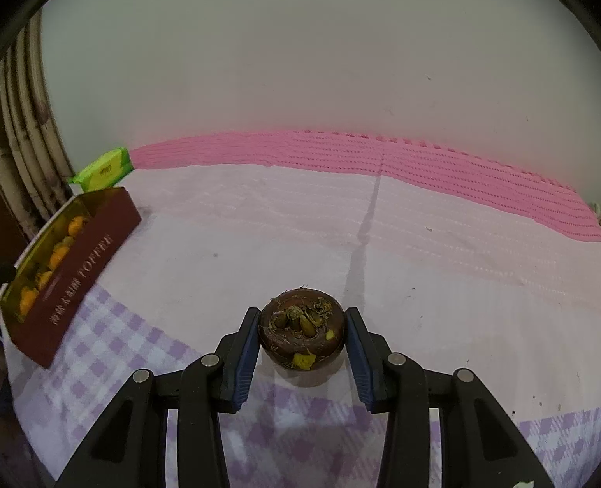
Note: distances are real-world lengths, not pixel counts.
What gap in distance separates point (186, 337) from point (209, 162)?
32.8cm

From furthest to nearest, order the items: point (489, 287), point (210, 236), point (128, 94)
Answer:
1. point (128, 94)
2. point (210, 236)
3. point (489, 287)

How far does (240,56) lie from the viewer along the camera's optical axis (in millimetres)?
371

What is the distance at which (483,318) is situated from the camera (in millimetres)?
145

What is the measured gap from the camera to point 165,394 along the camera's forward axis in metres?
0.06

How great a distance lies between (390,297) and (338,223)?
9.5 centimetres

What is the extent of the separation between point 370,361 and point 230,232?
20.4 centimetres

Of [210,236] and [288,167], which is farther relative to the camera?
[288,167]

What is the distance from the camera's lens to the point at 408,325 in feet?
0.50

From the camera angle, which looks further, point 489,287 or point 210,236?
point 210,236

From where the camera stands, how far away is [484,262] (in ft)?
0.61

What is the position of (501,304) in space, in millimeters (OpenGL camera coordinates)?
(175, -51, -149)

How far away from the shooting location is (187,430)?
44 mm

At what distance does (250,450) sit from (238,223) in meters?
0.21

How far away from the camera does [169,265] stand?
0.713ft

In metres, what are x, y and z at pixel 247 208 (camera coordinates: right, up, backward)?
(-0.062, 0.043, -0.276)

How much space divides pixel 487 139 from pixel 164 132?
0.79 meters

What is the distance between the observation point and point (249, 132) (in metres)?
0.49

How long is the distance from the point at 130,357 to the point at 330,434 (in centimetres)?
16.3

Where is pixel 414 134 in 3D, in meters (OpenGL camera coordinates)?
(0.217, 0.211, -0.388)

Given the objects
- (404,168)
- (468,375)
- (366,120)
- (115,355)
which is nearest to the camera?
(468,375)

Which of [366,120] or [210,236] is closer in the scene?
[210,236]

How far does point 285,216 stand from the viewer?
256mm
